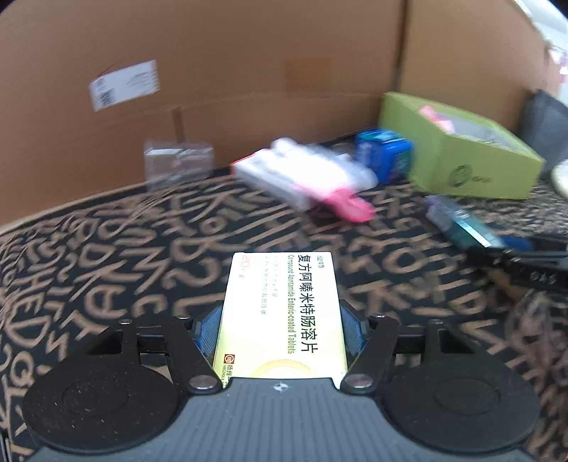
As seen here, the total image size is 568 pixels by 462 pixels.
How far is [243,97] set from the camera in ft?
0.977

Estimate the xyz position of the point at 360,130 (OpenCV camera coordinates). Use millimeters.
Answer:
(130, -178, 392)

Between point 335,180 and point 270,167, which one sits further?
point 270,167

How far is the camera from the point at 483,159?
26.0 cm

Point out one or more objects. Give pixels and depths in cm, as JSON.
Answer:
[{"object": "pill box", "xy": [280, 312], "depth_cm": 13.1}, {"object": "lettered table", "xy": [107, 249], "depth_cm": 21.4}]

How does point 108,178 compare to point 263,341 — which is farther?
point 108,178

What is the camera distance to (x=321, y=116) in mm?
353

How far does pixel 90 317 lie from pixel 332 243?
21.2 centimetres

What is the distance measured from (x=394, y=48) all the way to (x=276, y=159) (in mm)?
277

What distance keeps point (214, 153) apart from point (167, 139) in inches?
2.65

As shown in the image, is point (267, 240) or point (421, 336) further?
point (267, 240)

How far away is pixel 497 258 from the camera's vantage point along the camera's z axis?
167 millimetres

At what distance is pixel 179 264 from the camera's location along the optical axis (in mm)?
205

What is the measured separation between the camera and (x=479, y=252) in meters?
0.187

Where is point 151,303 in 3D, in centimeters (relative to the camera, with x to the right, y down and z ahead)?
(-9.5, 4.6, 17.4)

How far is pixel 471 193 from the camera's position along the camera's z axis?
0.301 metres

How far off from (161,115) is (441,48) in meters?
0.465

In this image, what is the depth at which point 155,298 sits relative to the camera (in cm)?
17.8
